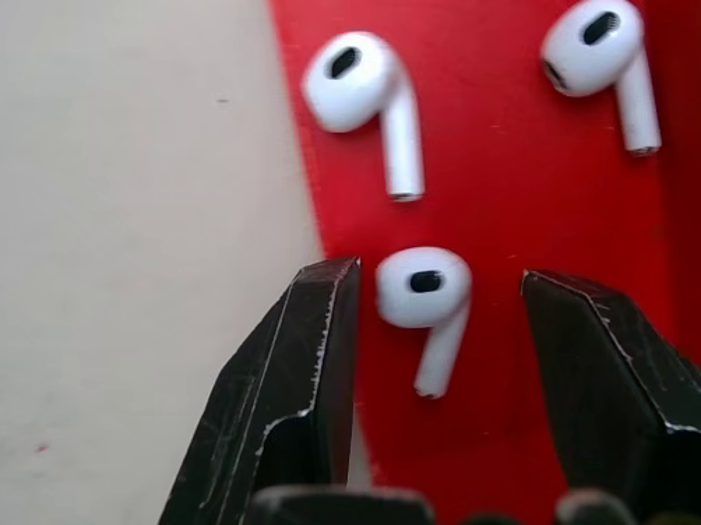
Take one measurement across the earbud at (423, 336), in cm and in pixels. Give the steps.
True span ≈ 2.9 cm
Edge pixels: (423, 247), (423, 395)
Span in pixels = 395 - 247 = 148 px
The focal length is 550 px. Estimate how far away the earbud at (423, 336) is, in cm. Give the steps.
Distance = focal length * true span / span in pixels = 550 * 2.9 / 148 = 10.8 cm
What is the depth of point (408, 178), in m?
0.10
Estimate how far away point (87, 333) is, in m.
0.11
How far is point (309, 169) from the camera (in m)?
0.11
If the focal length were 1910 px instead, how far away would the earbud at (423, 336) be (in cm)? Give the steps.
Distance = focal length * true span / span in pixels = 1910 * 2.9 / 148 = 37.4 cm
